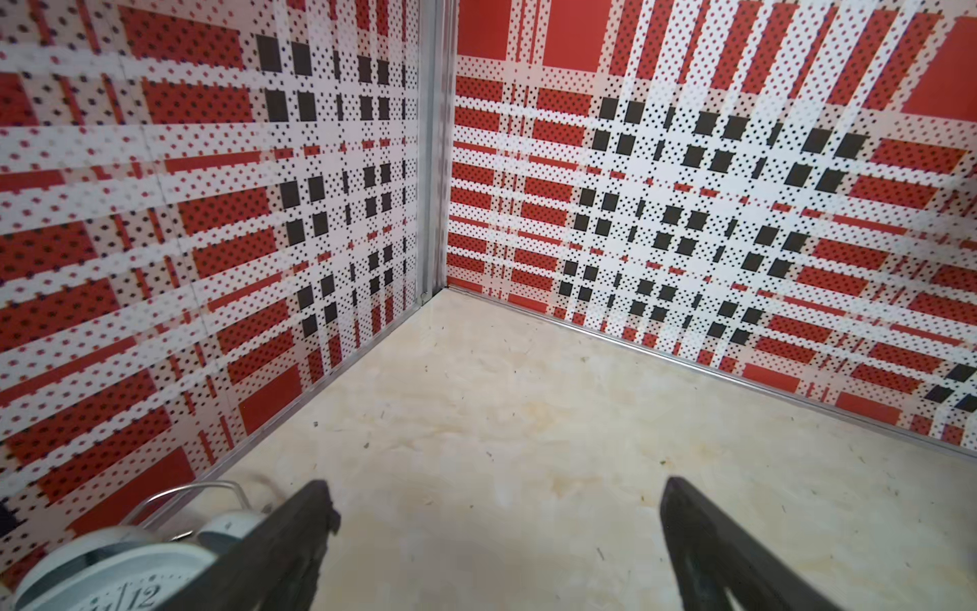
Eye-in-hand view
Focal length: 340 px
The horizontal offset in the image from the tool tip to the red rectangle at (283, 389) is 22.2 cm left.
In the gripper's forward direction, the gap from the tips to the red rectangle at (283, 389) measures 22.3 cm.
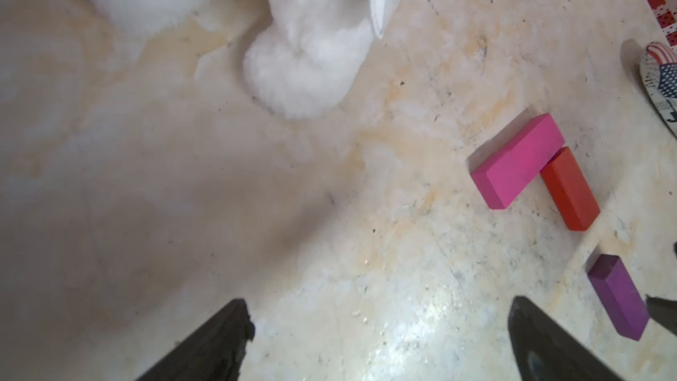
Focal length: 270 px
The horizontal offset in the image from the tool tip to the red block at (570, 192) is 15.7 cm right.
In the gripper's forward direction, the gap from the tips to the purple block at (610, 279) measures 9.4 cm.
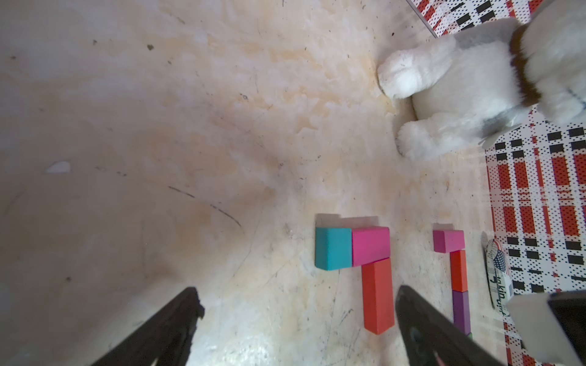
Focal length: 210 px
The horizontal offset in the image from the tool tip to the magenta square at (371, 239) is 7.1 cm right.
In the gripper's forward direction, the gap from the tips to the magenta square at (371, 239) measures 8.5 cm.
